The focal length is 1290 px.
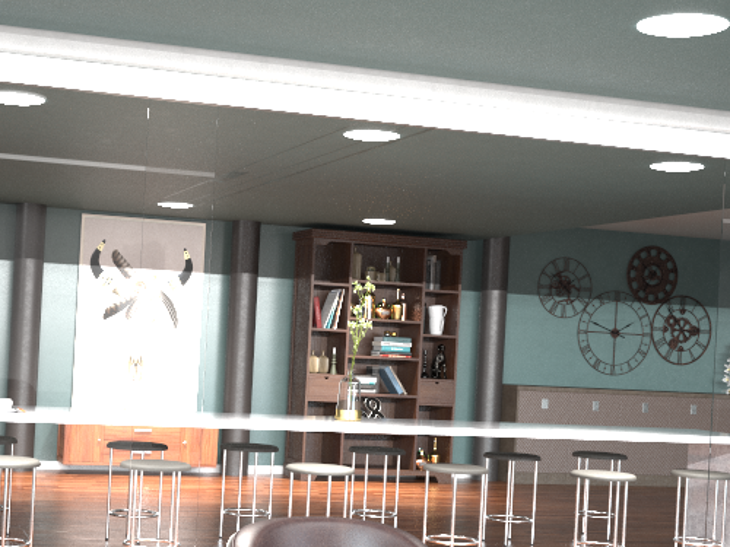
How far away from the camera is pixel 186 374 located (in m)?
4.32

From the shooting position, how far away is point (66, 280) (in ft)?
13.7

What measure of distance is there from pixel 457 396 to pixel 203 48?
7.24m

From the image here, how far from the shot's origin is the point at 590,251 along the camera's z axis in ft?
38.4

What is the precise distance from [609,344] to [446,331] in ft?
5.81

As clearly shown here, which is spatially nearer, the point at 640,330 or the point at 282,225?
the point at 282,225

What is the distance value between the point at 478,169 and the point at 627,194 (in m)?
1.21

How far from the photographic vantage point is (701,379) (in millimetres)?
12084

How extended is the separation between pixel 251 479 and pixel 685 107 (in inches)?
231

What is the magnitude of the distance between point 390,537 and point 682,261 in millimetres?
10054

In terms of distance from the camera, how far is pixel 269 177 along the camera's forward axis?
7498mm

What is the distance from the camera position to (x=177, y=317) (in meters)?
4.31

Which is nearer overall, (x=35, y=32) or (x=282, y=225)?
(x=35, y=32)

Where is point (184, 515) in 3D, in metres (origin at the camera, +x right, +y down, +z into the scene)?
(-0.61, 0.82, 4.30)

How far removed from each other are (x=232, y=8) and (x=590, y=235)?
8334 mm

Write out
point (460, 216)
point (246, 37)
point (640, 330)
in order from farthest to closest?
point (640, 330), point (460, 216), point (246, 37)

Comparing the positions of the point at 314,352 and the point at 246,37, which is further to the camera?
the point at 314,352

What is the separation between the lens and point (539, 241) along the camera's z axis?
11.5m

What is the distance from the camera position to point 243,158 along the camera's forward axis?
22.2 feet

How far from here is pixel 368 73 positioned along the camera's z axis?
4.50 metres

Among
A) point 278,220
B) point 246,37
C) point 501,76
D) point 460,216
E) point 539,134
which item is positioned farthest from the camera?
point 278,220

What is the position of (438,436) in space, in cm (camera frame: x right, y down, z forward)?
(61, 136, 1078)

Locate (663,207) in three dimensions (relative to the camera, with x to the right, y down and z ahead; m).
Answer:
(1.82, -0.40, 8.21)
